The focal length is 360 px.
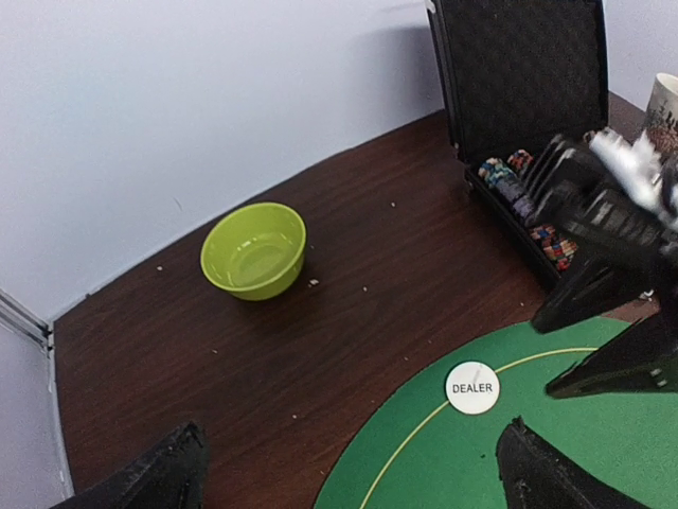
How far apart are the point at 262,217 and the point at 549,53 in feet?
1.409

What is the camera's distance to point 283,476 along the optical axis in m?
0.262

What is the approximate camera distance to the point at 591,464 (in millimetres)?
222

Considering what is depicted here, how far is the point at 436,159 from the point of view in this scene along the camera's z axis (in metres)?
0.472

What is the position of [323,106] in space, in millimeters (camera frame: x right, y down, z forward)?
(-35, -217, 455)

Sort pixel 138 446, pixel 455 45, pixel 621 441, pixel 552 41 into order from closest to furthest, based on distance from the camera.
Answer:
pixel 621 441 < pixel 138 446 < pixel 455 45 < pixel 552 41

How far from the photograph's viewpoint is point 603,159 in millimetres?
91

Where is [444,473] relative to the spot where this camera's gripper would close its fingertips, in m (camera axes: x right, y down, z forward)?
(0.075, 0.115, 0.152)

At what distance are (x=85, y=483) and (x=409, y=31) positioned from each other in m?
0.703

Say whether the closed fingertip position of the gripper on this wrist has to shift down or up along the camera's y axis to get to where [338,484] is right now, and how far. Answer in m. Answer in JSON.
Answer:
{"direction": "down", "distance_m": 0.125}

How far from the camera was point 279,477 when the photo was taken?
26.1 cm

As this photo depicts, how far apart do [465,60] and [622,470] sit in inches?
17.48

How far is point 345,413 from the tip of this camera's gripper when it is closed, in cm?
21.1

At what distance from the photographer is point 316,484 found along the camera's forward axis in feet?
0.840

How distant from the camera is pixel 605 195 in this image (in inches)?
3.36

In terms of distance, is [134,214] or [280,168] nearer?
[134,214]

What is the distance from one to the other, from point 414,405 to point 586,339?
18.1cm

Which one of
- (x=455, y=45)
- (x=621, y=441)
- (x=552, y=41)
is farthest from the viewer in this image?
(x=552, y=41)

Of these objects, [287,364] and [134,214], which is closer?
[287,364]

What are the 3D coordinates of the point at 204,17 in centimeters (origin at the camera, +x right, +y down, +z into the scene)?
(-15.6, -26.6, 29.9)

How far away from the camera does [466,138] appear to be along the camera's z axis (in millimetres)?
394

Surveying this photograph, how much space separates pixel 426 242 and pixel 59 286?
50.3cm

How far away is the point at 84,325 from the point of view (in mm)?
382

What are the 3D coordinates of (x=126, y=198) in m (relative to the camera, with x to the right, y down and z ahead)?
(-0.284, -0.084, 0.388)

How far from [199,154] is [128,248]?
16.6 cm

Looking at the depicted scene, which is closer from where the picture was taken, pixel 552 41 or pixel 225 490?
pixel 225 490

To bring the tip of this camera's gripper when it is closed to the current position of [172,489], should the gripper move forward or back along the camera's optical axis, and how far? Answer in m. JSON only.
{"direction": "back", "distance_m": 0.020}
